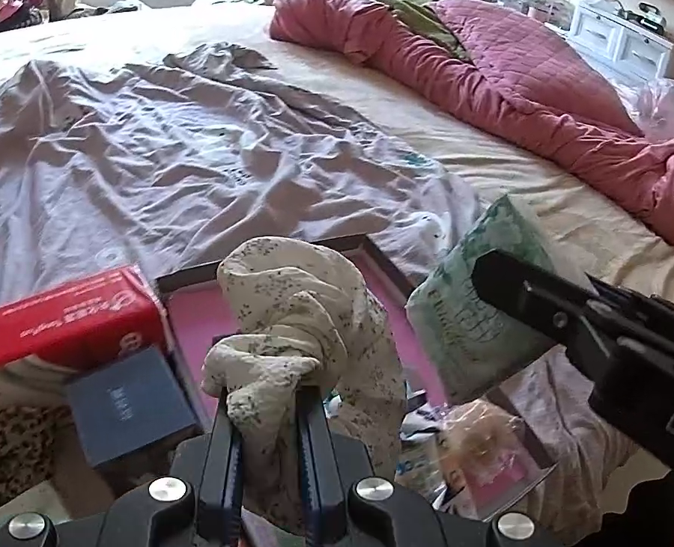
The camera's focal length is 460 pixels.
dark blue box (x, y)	<132, 411>
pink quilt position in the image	<526, 89>
